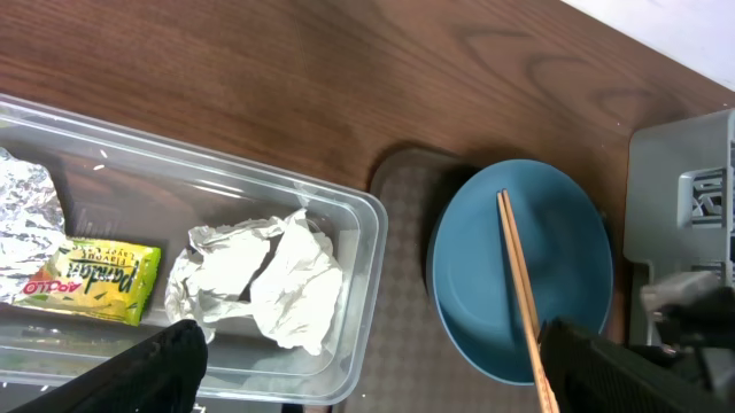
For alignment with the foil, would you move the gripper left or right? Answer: left
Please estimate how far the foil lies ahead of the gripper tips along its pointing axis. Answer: 0.150 meters
